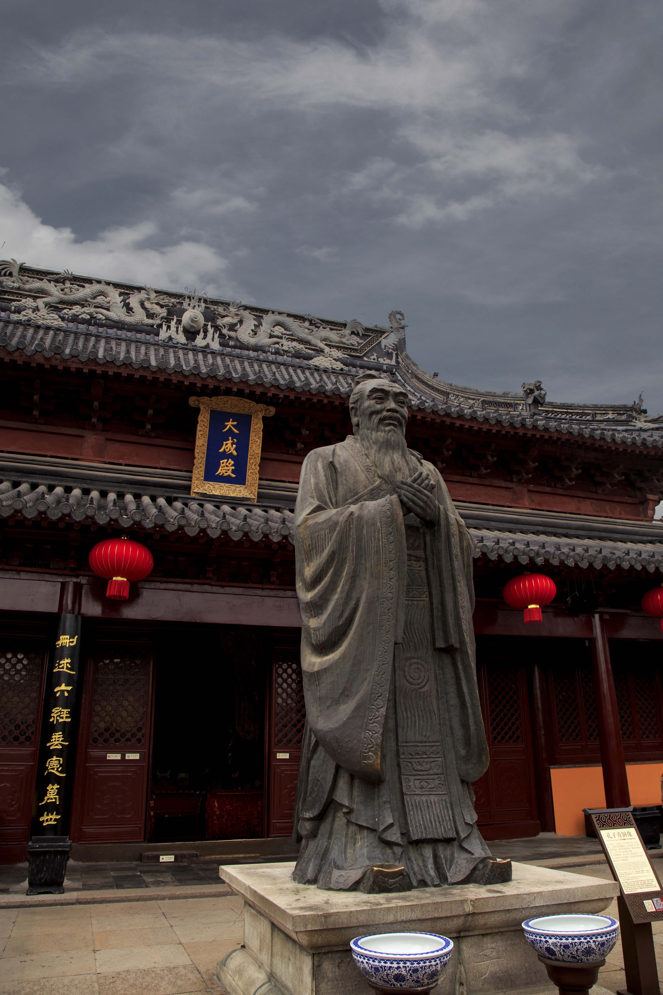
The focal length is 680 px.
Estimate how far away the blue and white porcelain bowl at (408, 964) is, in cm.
221.5
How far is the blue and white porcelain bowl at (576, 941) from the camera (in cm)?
244.3
